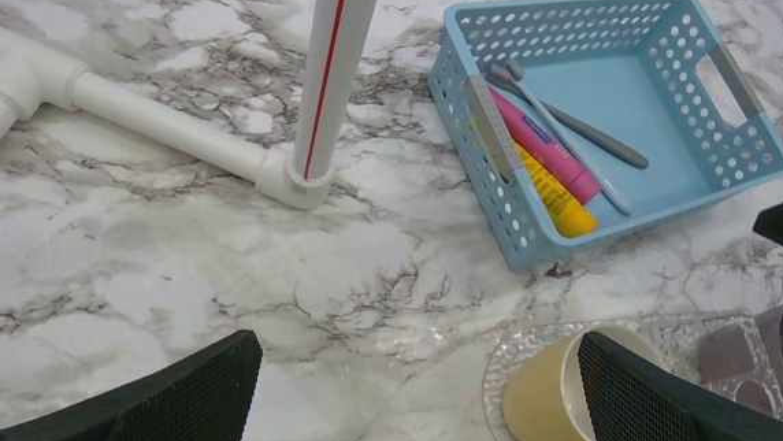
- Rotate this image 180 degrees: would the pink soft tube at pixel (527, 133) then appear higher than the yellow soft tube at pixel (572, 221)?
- no
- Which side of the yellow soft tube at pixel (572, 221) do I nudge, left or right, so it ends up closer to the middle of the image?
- right
